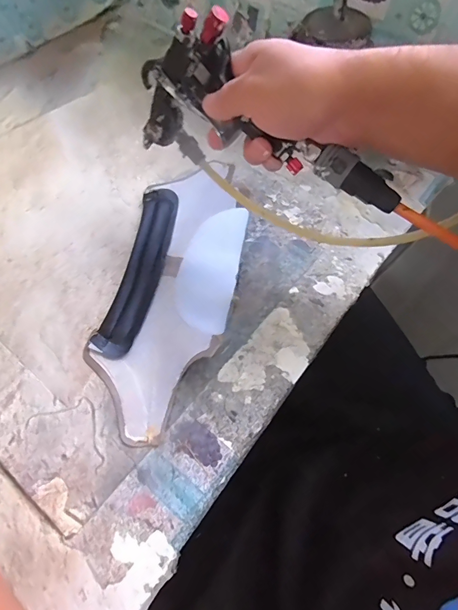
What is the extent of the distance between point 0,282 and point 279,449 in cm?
40.5

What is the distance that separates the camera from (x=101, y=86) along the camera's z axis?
61.6 centimetres

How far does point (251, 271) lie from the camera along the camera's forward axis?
433 millimetres

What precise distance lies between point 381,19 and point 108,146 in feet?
1.411

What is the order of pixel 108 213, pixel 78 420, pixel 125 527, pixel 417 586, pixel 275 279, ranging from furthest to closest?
pixel 108 213, pixel 275 279, pixel 78 420, pixel 125 527, pixel 417 586

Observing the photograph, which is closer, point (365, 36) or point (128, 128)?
point (365, 36)

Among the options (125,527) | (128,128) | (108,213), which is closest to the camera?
(125,527)

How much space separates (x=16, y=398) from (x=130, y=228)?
0.762ft

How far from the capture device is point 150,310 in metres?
0.399

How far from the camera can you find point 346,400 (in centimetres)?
52.3

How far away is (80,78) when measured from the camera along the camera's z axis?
647 mm

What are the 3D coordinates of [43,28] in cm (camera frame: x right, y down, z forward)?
(-34.9, -52.1, 69.6)

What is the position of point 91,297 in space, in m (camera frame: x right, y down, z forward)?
(-0.155, -0.008, 0.418)

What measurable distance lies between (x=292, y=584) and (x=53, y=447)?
0.276 m

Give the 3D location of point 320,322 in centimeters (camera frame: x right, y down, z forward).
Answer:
(9.9, 1.9, 40.0)

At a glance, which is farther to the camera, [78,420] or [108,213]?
[108,213]

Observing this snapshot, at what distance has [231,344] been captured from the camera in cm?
39.0

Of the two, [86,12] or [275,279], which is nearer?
[275,279]

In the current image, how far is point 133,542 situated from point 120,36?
2.750 ft

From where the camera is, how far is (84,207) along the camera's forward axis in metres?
0.480

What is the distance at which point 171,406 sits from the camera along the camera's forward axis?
35.7 centimetres

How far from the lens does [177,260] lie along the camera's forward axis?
0.438 metres

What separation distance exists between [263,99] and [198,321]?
0.689 feet
